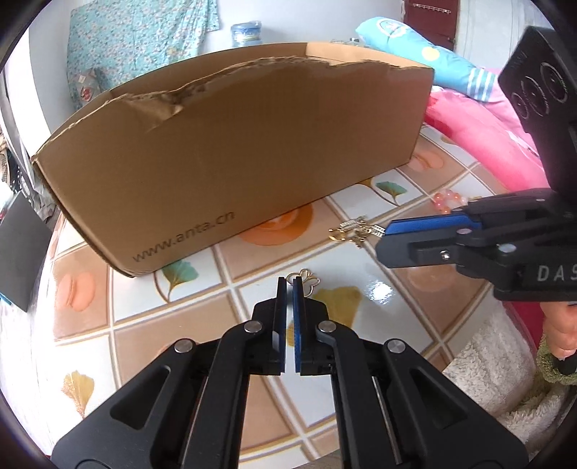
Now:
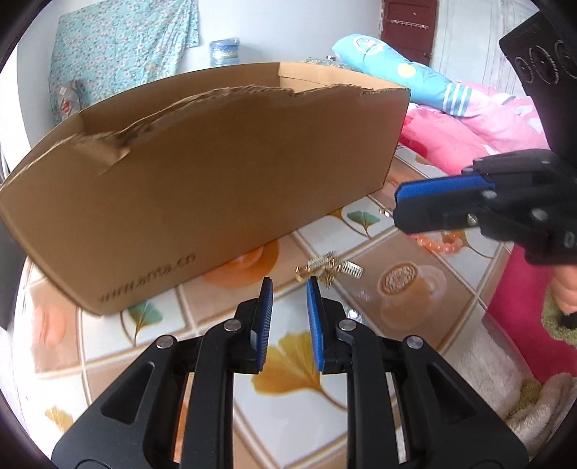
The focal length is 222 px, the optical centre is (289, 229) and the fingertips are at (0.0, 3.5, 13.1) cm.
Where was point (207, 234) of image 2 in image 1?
[247, 193]
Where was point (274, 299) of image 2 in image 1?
[311, 255]
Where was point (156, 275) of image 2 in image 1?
[195, 232]
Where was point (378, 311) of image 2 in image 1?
[405, 274]
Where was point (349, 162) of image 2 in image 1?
[378, 134]
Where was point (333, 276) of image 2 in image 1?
[364, 237]
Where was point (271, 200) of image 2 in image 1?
[306, 163]
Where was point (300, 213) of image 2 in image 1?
[333, 180]
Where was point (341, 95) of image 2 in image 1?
[371, 70]
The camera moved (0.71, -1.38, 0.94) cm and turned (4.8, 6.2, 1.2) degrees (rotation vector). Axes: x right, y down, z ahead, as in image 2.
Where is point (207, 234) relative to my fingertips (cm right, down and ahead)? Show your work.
Match in image 1: (247, 193)
Lens distortion: small
Without the rotation = (247, 193) rotated by (-4.8, -6.2, -1.2) degrees = (221, 212)
Parallax in y = 212 − 234 = -22 px
Pixels from centre = 212 − 229 = -17 px
Depth = (focal length × move down − pixels from centre × move ahead) / parallax = (222 × (-1.38) − (-17) × 0.94) / (-22) = (-306.36 − (-15.98)) / (-22) = -290.38 / (-22) = 13.2 cm
Right of the camera ≈ -5.1 cm
Down from the camera ≈ 0.3 cm
Offset = (right, down, depth) − fingertips = (-5.1, 0.3, 13.2) − (0.0, 3.5, 13.1) = (-5.1, -3.2, 0.1) cm
Is that point where the fingertips would close? no
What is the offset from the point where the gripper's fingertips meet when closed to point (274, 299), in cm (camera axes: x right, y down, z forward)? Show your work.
Match in image 1: (311, 255)
Lens distortion: small
Without the rotation = (311, 255) rotated by (-4.8, -6.2, -1.2) degrees = (288, 274)
Parallax in y = 274 − 299 = -25 px
Pixels from centre = 274 − 229 = 45 px
Depth = (focal length × move down − pixels from centre × move ahead) / parallax = (222 × (-1.38) − 45 × 0.94) / (-25) = (-306.36 − 42.3) / (-25) = -348.66 / (-25) = 13.9 cm
Right of the camera = (x − centre x) × depth / focal length = (274 − 289) × 13.9 / 222 = -0.9 cm
Down from the camera = (y − centre y) × depth / focal length = (299 − 229) × 13.9 / 222 = 4.4 cm
Offset = (right, down, depth) − fingertips = (-0.9, 4.4, 13.9) − (0.0, 3.5, 13.1) = (-0.9, 0.9, 0.8) cm
Is that point where the fingertips would close? maybe
